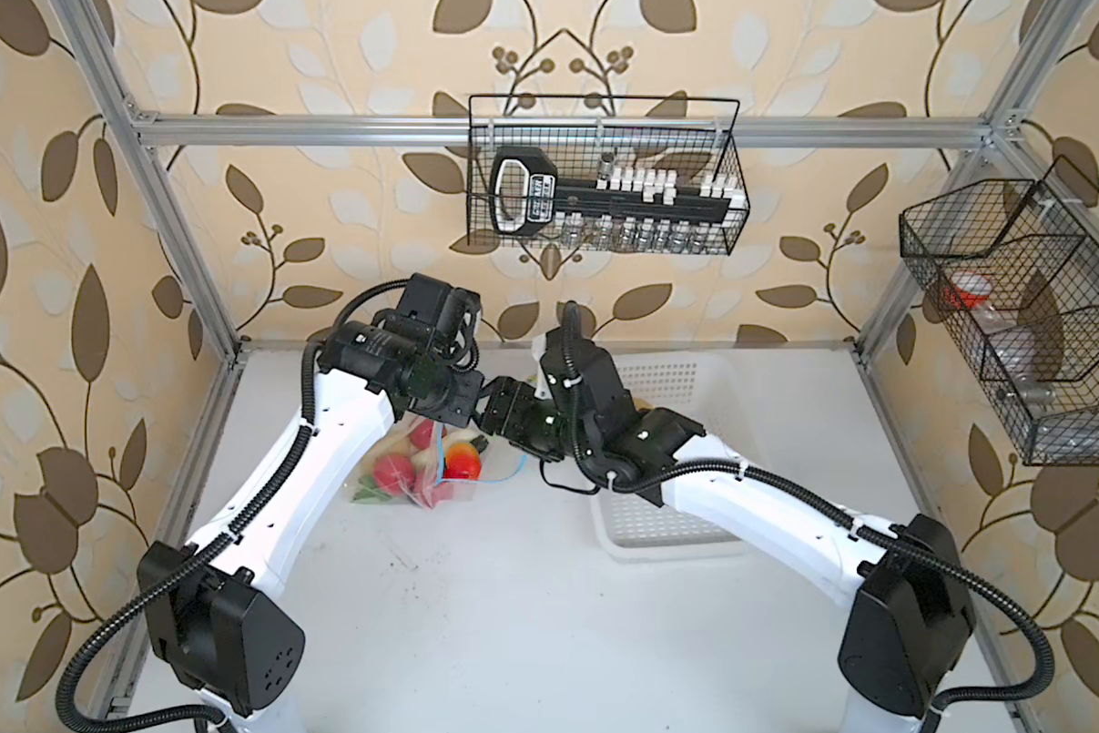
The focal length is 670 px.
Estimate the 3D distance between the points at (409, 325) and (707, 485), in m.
0.30
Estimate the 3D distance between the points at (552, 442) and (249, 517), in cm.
30.3
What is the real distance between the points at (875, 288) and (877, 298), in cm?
2.6
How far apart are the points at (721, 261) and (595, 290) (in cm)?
21.3
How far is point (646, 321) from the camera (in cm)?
121.9
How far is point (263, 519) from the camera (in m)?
0.47
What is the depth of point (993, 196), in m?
0.94
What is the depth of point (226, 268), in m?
1.14
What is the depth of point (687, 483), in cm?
56.8
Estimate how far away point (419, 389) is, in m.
0.58
